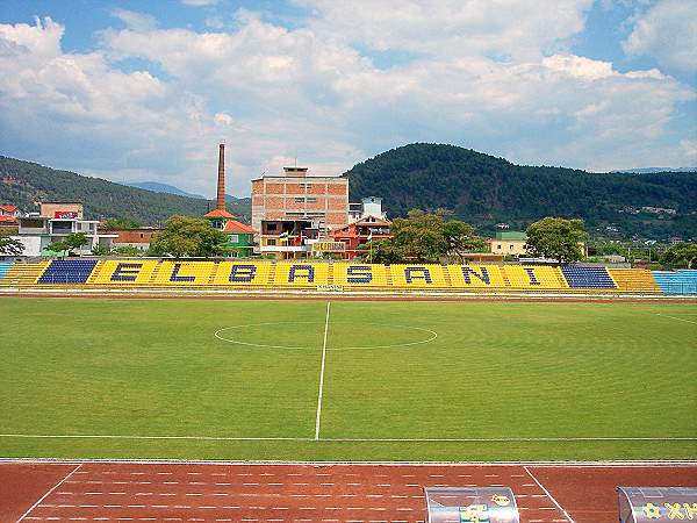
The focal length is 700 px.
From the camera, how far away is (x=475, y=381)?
2205 cm

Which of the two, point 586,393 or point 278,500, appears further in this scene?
point 586,393

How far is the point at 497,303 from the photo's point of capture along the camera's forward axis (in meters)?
50.5

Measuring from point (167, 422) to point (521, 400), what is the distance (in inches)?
378

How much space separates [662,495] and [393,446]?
23.5 feet

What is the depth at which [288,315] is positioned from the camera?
135 feet

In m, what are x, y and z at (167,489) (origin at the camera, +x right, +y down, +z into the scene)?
(-3.30, 4.17, 12.71)

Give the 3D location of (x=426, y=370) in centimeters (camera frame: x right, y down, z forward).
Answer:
(271, 375, 2405)

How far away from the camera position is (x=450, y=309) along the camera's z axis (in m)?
45.6

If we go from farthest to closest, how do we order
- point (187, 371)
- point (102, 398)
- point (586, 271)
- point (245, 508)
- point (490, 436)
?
point (586, 271) > point (187, 371) > point (102, 398) > point (490, 436) > point (245, 508)

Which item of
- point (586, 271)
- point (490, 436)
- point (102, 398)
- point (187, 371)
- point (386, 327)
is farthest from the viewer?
point (586, 271)

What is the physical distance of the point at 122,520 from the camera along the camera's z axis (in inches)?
452

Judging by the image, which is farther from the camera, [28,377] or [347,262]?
[347,262]

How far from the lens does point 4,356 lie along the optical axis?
85.9 ft

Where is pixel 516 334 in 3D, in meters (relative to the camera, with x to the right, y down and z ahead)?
(8.09, 3.50, 33.56)

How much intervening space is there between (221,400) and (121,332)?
15432 mm

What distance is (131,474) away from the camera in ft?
44.2

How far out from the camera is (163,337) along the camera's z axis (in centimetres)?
3177

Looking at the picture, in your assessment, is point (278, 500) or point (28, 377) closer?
point (278, 500)

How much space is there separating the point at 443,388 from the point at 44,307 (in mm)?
32842

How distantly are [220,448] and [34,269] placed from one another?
180 feet

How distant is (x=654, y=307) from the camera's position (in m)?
48.8

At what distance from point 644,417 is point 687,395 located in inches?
136
